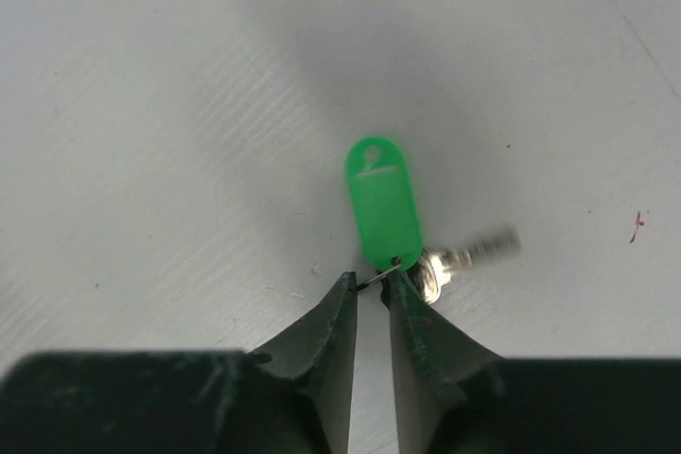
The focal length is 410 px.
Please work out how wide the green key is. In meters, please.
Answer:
0.022 meters
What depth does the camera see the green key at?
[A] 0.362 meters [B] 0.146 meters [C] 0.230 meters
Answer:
[B] 0.146 meters
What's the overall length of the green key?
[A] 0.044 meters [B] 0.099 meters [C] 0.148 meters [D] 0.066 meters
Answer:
[A] 0.044 meters
